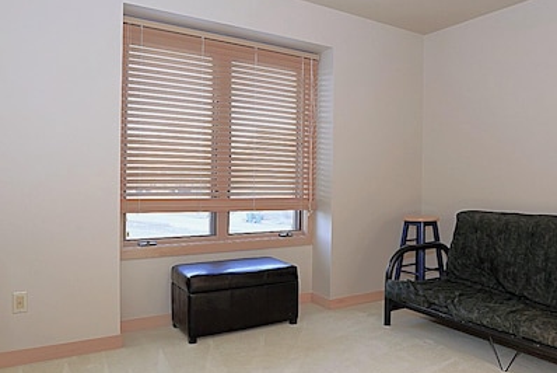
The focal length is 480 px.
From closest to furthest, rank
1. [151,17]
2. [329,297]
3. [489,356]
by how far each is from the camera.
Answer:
[489,356], [151,17], [329,297]

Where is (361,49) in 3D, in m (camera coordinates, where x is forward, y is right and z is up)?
(4.32, 0.76, 1.24)

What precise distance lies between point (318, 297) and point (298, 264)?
1.17ft

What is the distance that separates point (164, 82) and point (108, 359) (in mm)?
1959

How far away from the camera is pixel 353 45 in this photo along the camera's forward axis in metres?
4.27

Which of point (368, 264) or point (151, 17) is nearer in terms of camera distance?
point (151, 17)

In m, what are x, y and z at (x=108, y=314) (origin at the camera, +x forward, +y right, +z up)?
(3.25, -1.12, -0.85)

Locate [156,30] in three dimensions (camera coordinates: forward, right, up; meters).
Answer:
(3.59, -0.88, 1.14)

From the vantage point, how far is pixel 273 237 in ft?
14.0

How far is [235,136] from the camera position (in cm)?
397

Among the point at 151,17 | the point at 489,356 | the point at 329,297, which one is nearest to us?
the point at 489,356

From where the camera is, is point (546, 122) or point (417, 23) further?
point (417, 23)

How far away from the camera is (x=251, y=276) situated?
3516mm

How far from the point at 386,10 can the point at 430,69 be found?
0.88m

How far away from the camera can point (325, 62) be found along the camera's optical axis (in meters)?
4.26

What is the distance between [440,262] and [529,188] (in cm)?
96

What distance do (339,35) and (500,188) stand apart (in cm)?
192

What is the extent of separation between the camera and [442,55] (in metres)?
4.50

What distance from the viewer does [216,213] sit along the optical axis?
403cm

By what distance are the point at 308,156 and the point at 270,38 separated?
3.47 feet

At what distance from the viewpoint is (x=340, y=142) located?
4205 millimetres

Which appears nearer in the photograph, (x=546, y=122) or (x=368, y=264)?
(x=546, y=122)

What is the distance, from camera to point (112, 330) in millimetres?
3255
